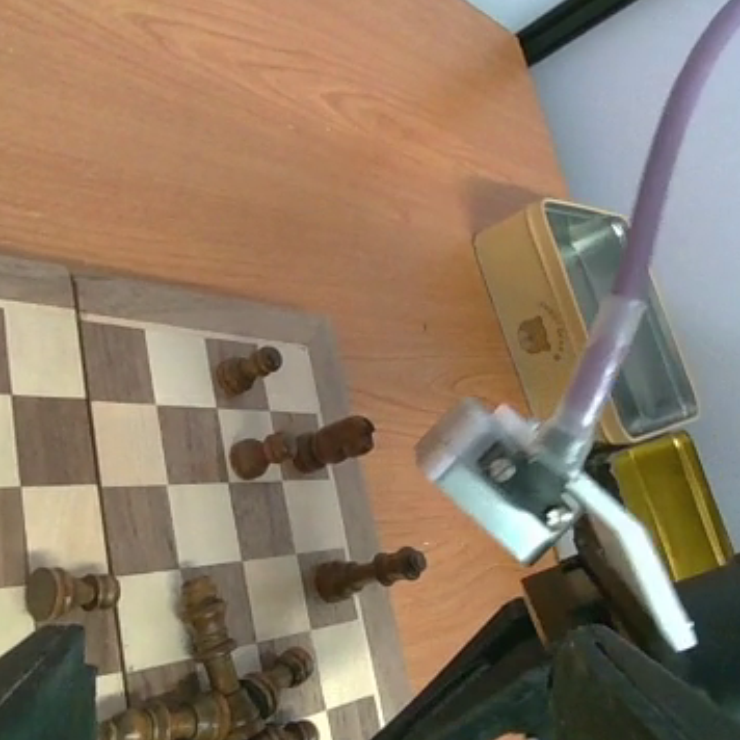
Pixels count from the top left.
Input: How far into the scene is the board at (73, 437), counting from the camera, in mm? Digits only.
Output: 275
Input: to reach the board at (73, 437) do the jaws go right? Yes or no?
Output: No
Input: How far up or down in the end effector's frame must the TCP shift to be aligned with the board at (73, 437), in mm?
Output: down 61
